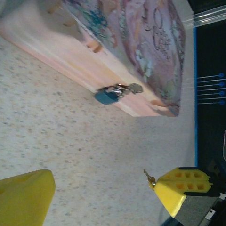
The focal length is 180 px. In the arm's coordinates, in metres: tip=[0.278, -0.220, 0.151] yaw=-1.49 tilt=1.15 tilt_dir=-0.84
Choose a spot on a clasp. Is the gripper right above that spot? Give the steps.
Clasp: pixel (131, 88)
Going straight down, the gripper lands at: (6, 159)
Offset right in the image ≈ 0.088 m
Offset up in the image ≈ 0.075 m
Image right, in the arm's axes = (cos(yaw), sin(yaw)) = (cos(-1.49), sin(-1.49)) = (0.081, -0.997)
Image up, in the arm's axes = (-sin(yaw), cos(yaw)) = (0.997, 0.081)
Move = offset right * image right + offset up * image up = 0.088 * (0.081, -0.997) + 0.075 * (0.997, 0.081) = (0.082, -0.082) m
Goal = tip + move = (0.278, -0.220) + (0.082, -0.082) = (0.360, -0.302) m
Length of the move = sqrt(0.082^2 + (-0.082)^2) = 0.116 m
Lined up (within 0.02 m)? 0.116 >= 0.02, so no
